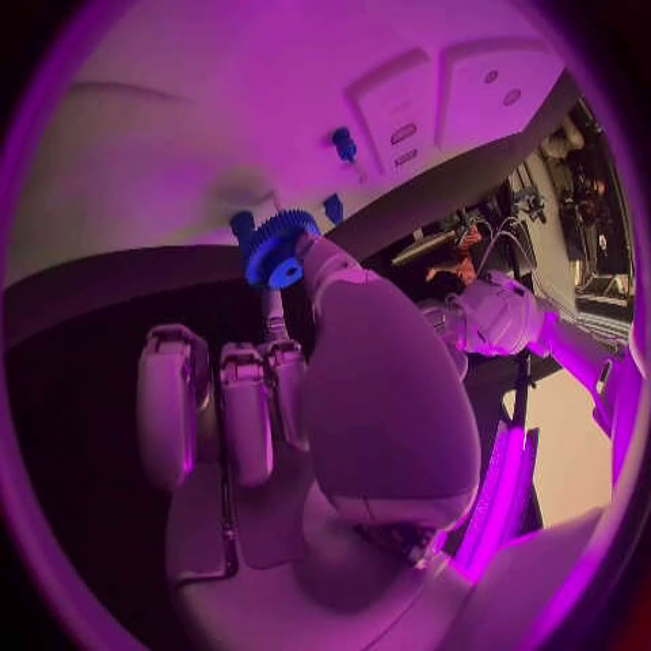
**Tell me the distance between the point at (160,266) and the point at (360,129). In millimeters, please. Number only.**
218

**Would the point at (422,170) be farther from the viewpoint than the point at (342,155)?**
Yes

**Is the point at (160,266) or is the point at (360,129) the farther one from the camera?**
point at (160,266)

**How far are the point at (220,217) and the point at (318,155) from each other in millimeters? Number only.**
93

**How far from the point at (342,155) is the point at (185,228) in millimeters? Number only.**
134

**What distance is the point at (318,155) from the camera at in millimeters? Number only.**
119

